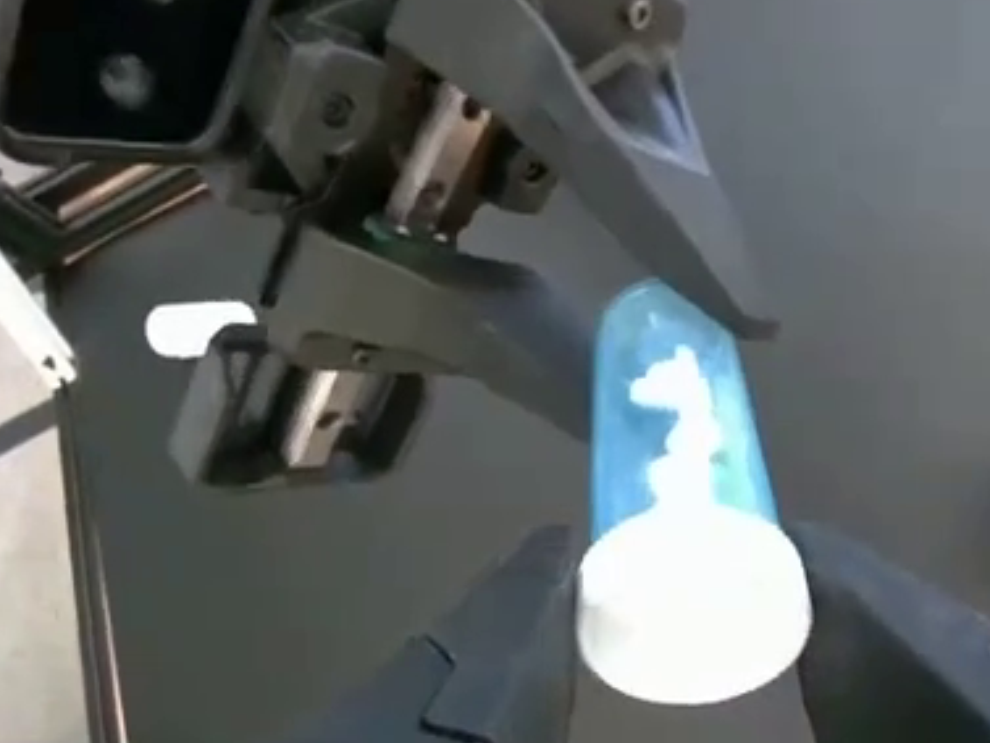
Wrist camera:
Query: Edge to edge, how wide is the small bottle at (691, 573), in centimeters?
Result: 2.1
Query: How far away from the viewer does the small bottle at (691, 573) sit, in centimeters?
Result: 8.6
